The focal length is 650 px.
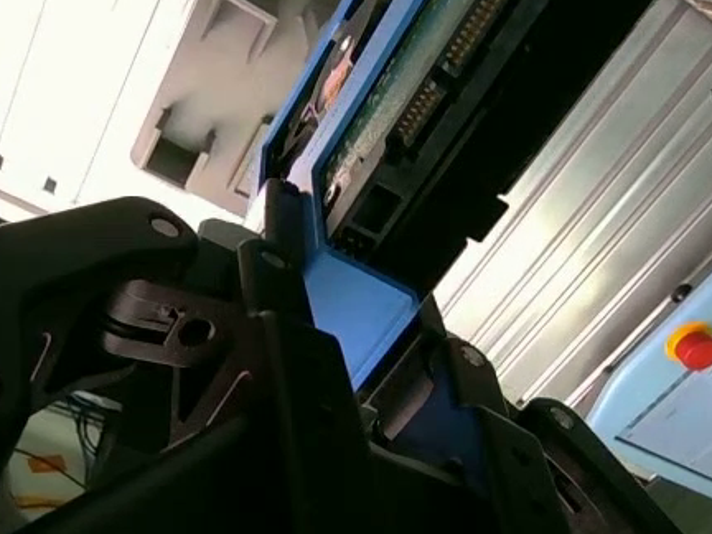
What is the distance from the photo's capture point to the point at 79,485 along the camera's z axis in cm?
147.5

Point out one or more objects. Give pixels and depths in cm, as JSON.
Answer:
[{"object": "disk", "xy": [459, 38], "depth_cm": 12.4}]

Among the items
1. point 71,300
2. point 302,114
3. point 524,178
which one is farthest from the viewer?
point 524,178

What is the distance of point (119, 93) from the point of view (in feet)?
1.422

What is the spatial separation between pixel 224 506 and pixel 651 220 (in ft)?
1.690

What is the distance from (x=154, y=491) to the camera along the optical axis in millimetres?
68

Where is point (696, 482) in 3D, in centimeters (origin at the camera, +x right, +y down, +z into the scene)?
(31.3, 19.9, 62.3)

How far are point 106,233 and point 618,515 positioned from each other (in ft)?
0.308

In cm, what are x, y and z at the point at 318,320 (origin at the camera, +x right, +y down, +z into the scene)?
(-0.8, 1.1, 13.6)

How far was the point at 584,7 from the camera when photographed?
11.9 cm

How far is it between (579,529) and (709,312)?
46.2 cm

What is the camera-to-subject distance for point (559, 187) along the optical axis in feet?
1.645

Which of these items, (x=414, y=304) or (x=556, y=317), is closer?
(x=414, y=304)

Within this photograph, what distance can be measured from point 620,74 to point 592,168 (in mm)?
67

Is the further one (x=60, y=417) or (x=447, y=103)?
(x=60, y=417)

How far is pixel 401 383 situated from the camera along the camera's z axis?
134 mm

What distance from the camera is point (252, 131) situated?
0.444 metres

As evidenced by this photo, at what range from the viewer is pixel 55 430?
4.579 feet
